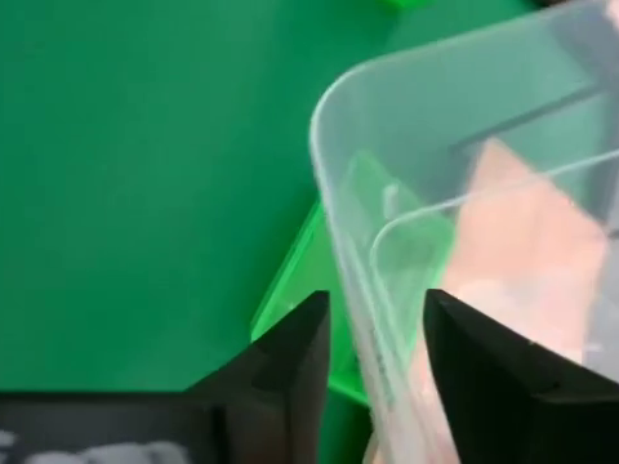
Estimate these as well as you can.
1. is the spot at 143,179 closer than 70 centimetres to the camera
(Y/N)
Y
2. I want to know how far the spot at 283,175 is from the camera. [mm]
about 336 millimetres
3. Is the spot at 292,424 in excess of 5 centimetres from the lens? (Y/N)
Y
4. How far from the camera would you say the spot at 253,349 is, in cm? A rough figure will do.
about 7 centimetres
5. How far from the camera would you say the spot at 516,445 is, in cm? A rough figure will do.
about 6 centimetres
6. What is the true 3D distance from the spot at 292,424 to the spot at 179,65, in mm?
about 308 millimetres
